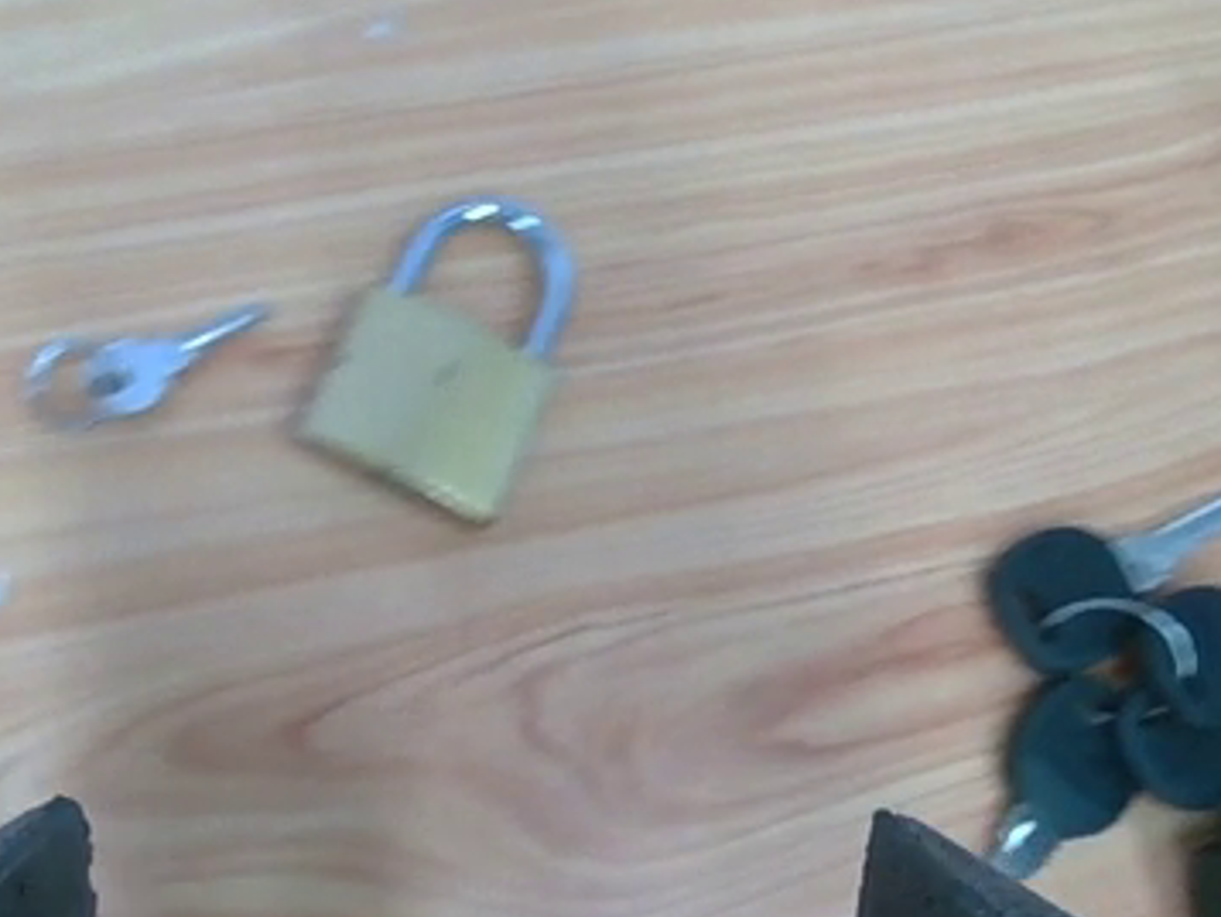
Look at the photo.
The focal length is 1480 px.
### the padlock near <425, 405>, width
Measure in centimetres. Round it. Just the number.
4

### Compute the norm of the vector from the padlock near <425, 405> to the silver key near <135, 367>. Measure in centimetres. Round it. Just the number.
5

### Give me the depth of the silver key near <135, 367>. Measure in centimetres. Round it. Just the number.
26

